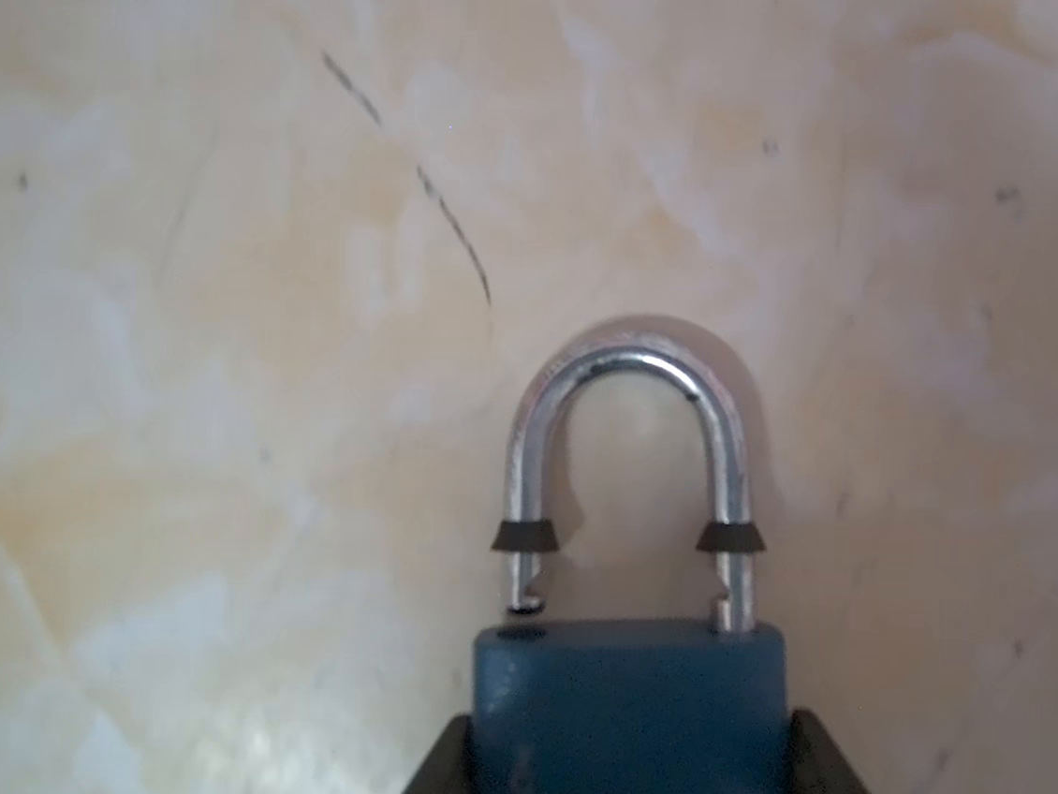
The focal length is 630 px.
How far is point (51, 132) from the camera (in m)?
0.102
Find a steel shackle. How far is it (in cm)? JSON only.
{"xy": [624, 351], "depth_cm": 9.7}
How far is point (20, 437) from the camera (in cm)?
9.9
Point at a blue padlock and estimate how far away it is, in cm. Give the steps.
Pixel: (631, 722)
Opposite edges: (475, 655), (784, 649)
Apparent size = √((784 − 475)² + (655 − 649)²) = 309 px
Real size ≈ 4.2 cm
Depth = focal length × real size / apparent size = 630 × 4.2 / 309 = 8.6 cm
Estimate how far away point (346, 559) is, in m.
0.100
